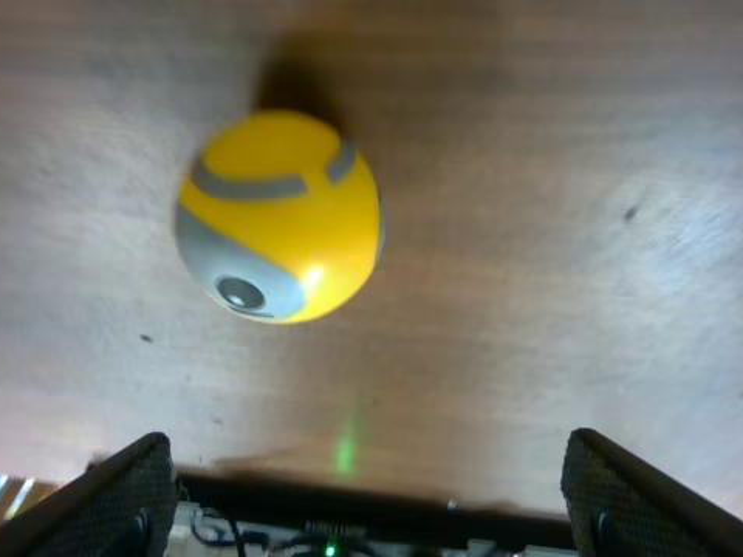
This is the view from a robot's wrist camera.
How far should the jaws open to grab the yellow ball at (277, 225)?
5 centimetres.

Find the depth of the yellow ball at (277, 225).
12 centimetres.

